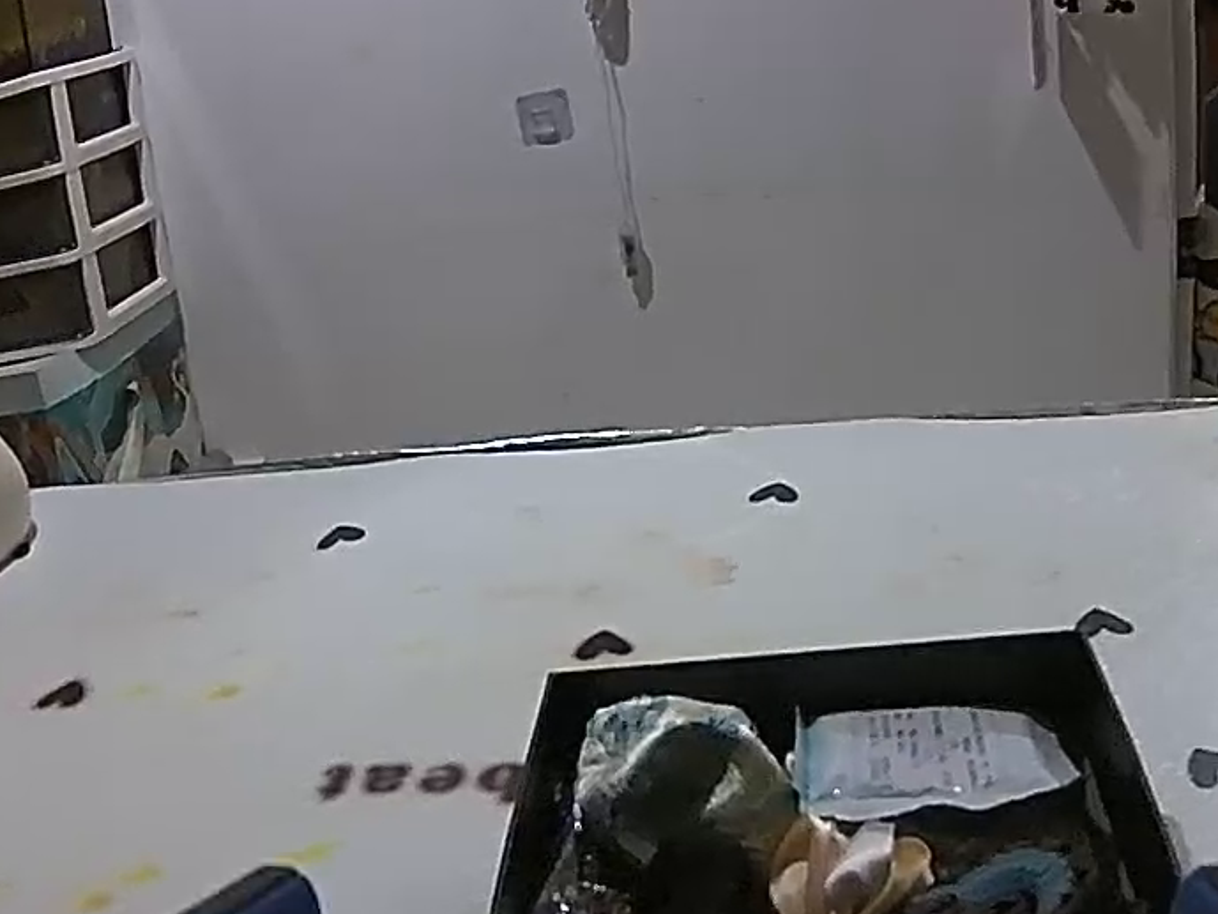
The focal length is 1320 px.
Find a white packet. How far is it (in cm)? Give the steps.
Location: (932, 754)
Opposite edges: (793, 771), (1064, 752)
Apparent size = √((1064 - 793)² + (771 - 752)²) = 272 px
Physical size ≈ 9.7 cm
Depth = focal length · physical size / apparent size = 1320 · 9.7 / 272 = 47.1 cm
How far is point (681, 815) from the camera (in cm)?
42.5
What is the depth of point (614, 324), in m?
1.458
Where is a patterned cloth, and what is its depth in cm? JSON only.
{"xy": [674, 746], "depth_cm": 42.6}
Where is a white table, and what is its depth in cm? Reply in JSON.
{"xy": [375, 669], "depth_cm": 63.5}
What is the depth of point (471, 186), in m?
1.399
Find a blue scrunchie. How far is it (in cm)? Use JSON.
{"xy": [990, 890], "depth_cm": 39.0}
